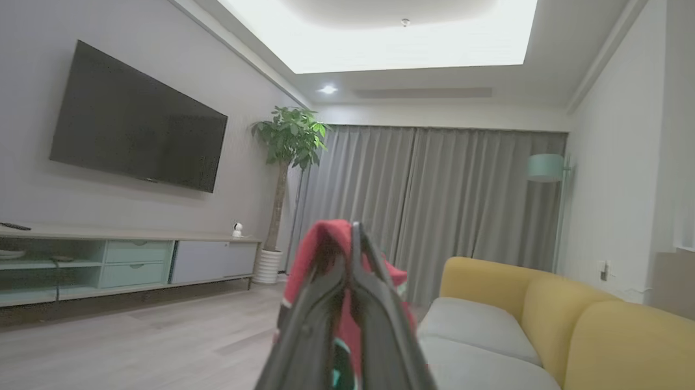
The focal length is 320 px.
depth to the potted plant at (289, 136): 3.44m
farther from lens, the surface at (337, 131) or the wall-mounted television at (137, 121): the surface at (337, 131)
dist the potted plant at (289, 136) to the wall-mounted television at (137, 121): 1.49m
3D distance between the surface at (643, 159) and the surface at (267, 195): 3.17m
